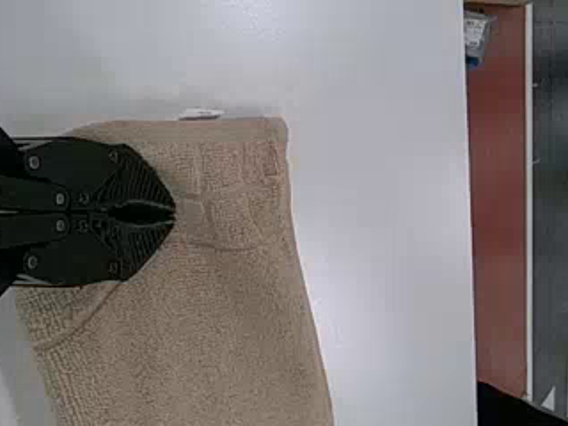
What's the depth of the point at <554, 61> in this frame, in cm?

239.6 centimeters

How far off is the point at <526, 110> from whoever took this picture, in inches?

87.4 inches

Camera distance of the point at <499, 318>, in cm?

227.1 centimeters

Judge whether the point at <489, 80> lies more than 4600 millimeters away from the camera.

nope

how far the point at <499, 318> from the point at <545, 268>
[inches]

26.5 inches

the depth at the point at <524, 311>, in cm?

248.6 centimeters

